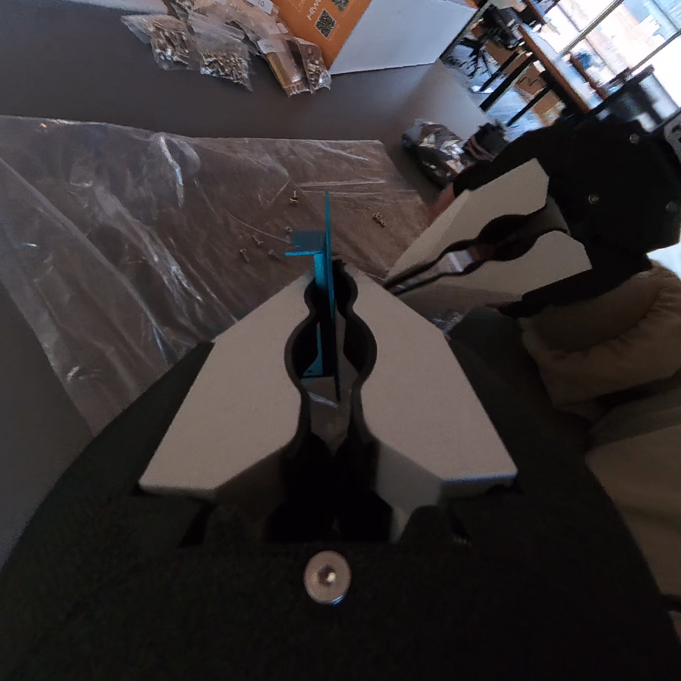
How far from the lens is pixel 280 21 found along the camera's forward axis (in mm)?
317

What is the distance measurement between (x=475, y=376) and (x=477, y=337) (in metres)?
0.232

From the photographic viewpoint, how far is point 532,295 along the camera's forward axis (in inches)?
7.55

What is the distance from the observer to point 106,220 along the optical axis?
162 mm

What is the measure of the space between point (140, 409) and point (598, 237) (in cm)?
21.5

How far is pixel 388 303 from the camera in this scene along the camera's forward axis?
4.30 inches

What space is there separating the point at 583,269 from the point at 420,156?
222 mm

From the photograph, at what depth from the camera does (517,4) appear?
2.064 meters

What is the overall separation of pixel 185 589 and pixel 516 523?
47mm

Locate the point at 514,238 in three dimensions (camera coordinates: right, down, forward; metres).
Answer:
(0.100, -0.060, 0.220)

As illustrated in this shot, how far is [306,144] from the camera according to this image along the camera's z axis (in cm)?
27.3

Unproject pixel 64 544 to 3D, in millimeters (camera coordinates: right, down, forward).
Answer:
(-40, 29, 59)

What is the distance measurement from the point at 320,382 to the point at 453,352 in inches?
4.44

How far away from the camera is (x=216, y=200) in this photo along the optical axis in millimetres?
205

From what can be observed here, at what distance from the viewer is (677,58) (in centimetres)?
425.9

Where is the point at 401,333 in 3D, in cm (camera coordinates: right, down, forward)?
(1.6, -0.3, 9.8)

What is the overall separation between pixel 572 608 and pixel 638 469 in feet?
0.858

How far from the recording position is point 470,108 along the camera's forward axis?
571 millimetres
